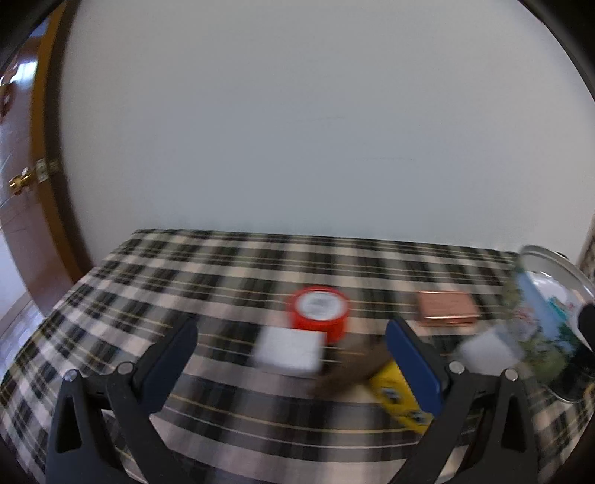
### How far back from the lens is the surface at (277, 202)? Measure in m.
approx. 0.354 m

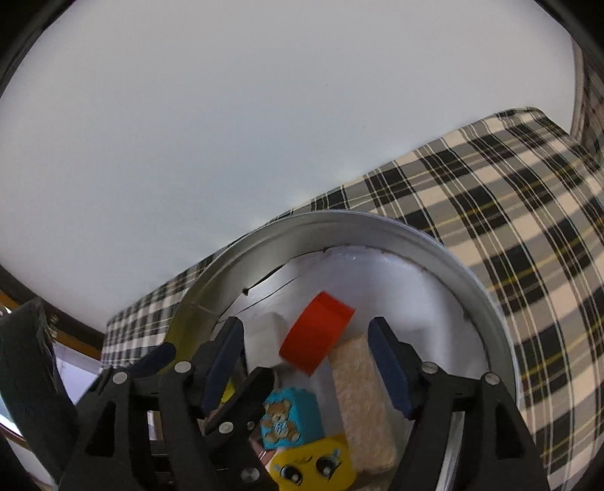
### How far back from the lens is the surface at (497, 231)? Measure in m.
approx. 0.145 m

